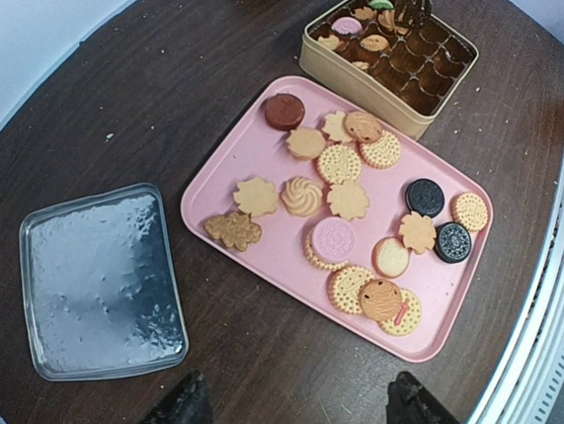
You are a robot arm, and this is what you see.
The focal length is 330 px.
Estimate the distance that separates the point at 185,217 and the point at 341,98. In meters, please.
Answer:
around 0.22m
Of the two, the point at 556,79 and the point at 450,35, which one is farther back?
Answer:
the point at 556,79
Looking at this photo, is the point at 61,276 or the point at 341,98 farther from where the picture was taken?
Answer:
the point at 341,98
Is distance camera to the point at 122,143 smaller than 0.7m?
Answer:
yes
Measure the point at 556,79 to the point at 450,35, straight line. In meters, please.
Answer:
around 0.30m
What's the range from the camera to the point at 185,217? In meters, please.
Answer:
around 0.32m
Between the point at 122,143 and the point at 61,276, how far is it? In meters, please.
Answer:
around 0.16m
